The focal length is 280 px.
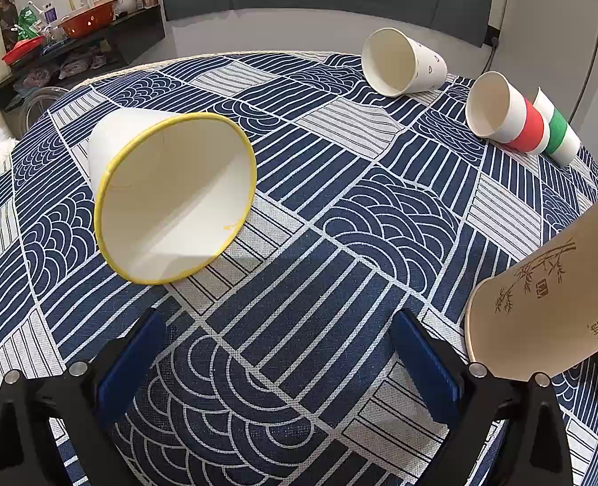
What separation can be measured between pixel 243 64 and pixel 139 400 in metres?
0.34

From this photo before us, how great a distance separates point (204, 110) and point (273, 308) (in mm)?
188

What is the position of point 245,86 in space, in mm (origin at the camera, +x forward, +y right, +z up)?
(241, -51, 157)

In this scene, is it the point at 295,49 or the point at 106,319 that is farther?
the point at 295,49

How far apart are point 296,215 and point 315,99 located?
144 millimetres

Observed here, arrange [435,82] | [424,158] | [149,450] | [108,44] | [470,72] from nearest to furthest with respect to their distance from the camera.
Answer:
[149,450] → [424,158] → [435,82] → [108,44] → [470,72]

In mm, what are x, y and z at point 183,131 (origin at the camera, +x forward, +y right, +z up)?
(91, -43, 42)

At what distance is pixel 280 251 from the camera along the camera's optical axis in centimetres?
13.7

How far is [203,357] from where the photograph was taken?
104mm

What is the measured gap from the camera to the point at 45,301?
0.10m

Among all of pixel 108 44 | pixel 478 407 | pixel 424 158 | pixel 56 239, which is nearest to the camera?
pixel 478 407

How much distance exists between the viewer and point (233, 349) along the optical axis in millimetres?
108

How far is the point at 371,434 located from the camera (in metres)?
0.09

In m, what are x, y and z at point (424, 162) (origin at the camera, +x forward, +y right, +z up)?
(0.188, 0.097, 0.061)

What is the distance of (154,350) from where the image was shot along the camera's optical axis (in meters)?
0.09

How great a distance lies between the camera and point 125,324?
0.11 meters

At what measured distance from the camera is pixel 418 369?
0.09 m

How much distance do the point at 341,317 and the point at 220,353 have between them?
0.06 m

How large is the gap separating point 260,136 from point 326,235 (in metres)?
0.10

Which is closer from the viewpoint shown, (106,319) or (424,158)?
(106,319)

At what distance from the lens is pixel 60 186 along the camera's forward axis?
15.4 centimetres

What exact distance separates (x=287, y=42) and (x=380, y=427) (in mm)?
989

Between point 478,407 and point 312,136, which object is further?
point 312,136
